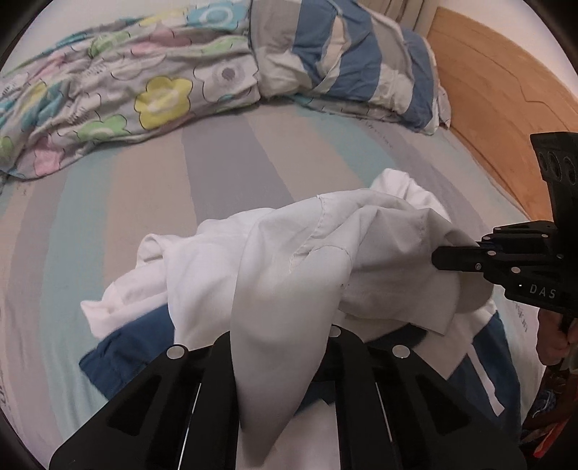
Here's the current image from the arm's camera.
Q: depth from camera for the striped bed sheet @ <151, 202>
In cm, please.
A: Around 28.1 centimeters
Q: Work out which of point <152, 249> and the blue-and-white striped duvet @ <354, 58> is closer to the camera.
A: Point <152, 249>
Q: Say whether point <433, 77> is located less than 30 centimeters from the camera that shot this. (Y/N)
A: N
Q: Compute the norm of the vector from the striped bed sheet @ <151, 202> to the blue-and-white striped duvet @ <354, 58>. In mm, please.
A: Around 554 millimeters
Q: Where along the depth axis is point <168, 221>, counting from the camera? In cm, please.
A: Around 26.6 centimeters
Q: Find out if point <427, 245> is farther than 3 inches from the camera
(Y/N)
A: Y
